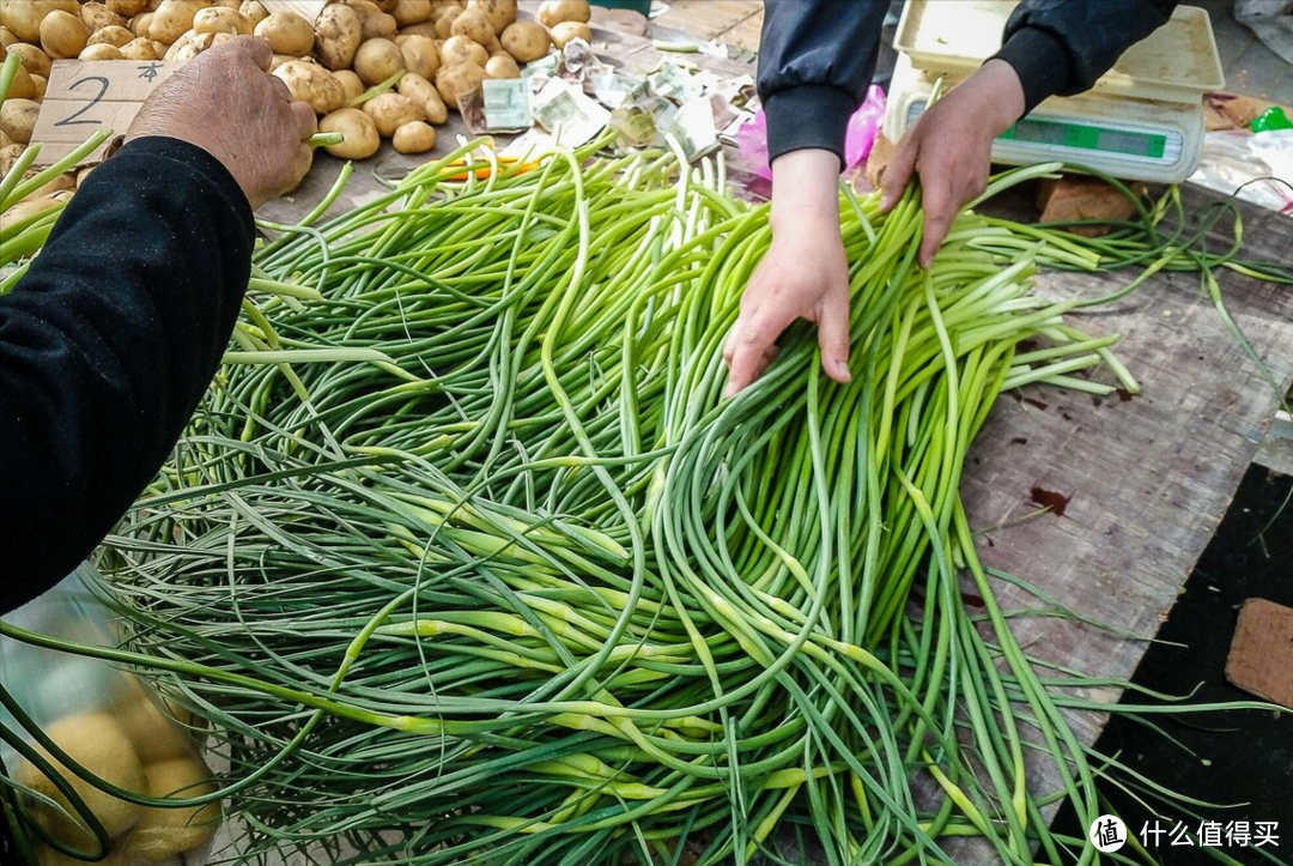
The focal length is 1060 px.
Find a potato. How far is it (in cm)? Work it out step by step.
Pixel: (99, 762)
Edges: (80, 843), (97, 714)
Span in pixels = √((97 - 80)² + (843 - 714)²) = 130 px
Physical span ≈ 8.5 cm
Depth = focal length × physical span / span in pixels = 1060 × 8.5 / 130 = 69.3 cm
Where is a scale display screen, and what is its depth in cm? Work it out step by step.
Pixel: (1087, 138)
Edges: (1006, 129), (1166, 146)
Span in pixels = √((1166 - 1006)² + (146 - 129)²) = 161 px
Physical span ≈ 16.5 cm
Depth = focal length × physical span / span in pixels = 1060 × 16.5 / 161 = 108.6 cm
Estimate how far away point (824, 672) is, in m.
0.762
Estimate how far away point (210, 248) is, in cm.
61.0
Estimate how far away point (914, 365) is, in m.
0.939
